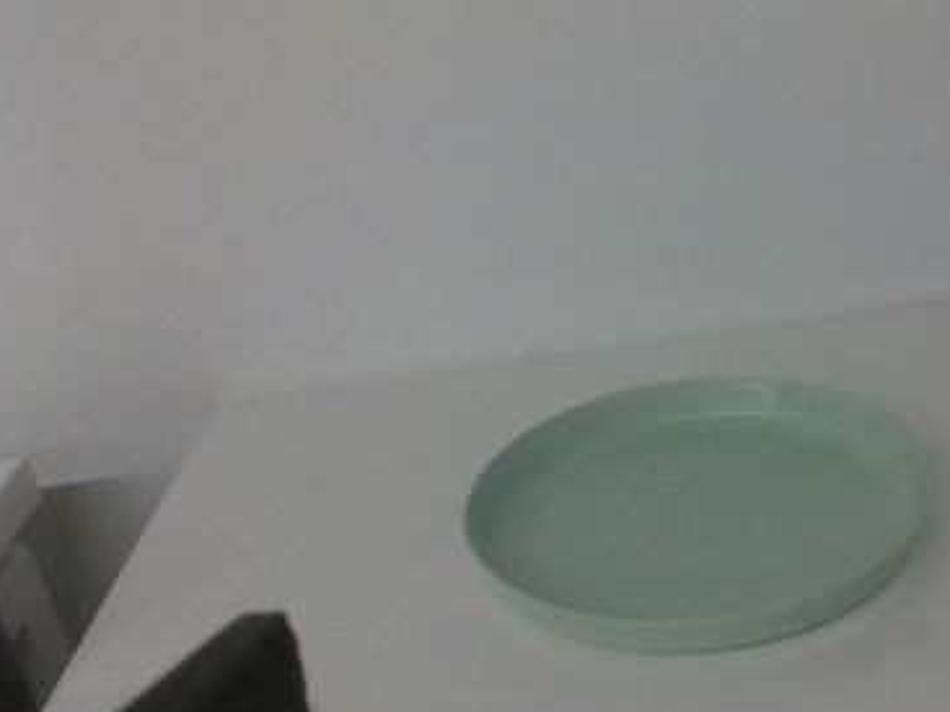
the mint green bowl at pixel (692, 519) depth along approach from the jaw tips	12.2 inches.
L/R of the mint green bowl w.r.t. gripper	Right.
